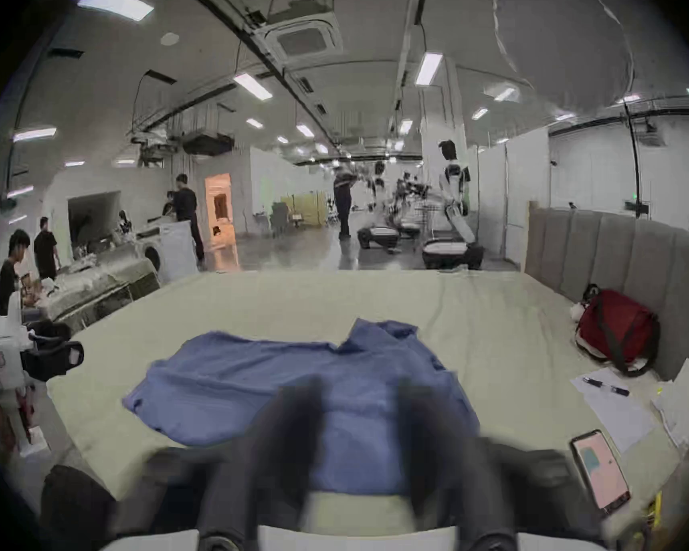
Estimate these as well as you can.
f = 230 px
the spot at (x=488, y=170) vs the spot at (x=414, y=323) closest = The spot at (x=414, y=323).
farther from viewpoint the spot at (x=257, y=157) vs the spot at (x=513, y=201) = The spot at (x=257, y=157).
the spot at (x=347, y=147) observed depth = 7.67 metres.
